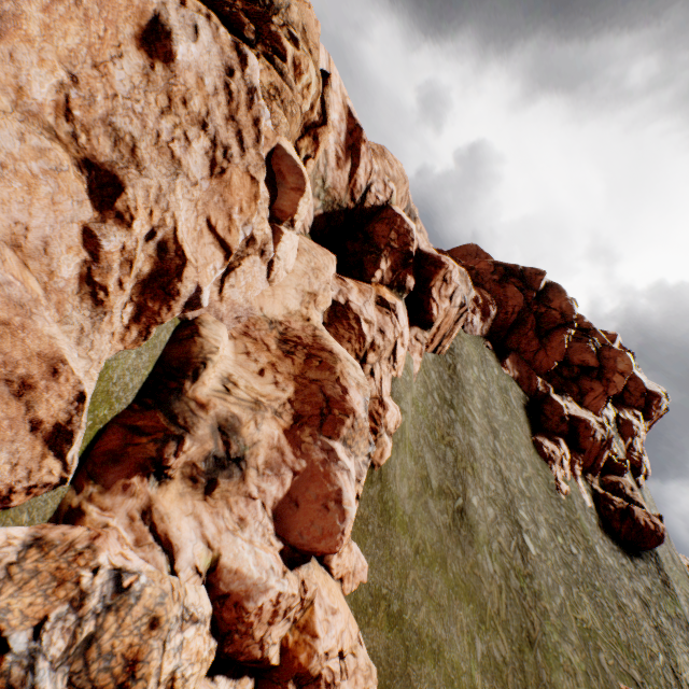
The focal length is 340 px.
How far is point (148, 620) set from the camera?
571 centimetres

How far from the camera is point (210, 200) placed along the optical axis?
22.4 ft

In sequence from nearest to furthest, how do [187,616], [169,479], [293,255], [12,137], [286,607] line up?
[12,137], [187,616], [169,479], [286,607], [293,255]

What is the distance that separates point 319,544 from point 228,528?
2.33 metres

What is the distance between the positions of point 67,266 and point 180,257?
1.77 metres

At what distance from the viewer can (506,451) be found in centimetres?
2938

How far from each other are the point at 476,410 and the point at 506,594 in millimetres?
12195

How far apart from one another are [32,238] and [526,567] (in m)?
29.5

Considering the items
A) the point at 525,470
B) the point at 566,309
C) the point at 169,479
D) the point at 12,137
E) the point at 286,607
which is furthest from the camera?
the point at 566,309

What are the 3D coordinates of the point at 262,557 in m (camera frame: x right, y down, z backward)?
(-1.88, 4.85, -7.85)

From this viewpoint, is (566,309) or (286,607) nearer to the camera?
(286,607)

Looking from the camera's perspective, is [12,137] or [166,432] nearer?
[12,137]

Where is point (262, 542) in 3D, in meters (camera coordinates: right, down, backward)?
(-1.93, 4.64, -8.09)

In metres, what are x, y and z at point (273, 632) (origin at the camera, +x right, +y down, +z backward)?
(-1.68, 6.85, -8.20)

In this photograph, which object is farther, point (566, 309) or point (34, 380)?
point (566, 309)

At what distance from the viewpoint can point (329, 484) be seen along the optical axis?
9.30 m

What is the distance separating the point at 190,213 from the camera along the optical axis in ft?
21.5

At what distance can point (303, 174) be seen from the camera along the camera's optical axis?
454 inches

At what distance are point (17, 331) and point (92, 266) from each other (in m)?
1.38

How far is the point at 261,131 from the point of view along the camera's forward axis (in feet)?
24.1

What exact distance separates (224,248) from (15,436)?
4752 millimetres

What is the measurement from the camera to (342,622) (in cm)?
1060

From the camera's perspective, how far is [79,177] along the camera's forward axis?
16.8 ft
